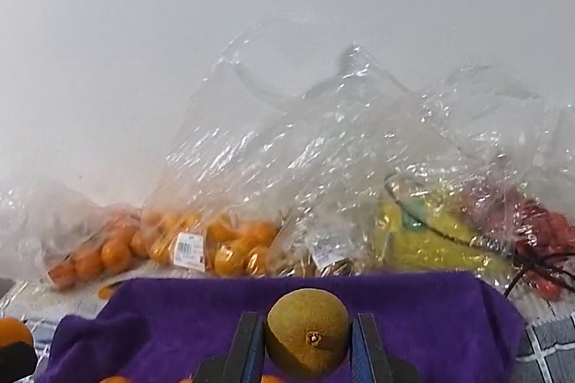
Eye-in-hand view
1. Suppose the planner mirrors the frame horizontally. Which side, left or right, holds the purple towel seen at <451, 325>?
left
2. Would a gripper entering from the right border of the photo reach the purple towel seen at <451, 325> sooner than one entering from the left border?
yes
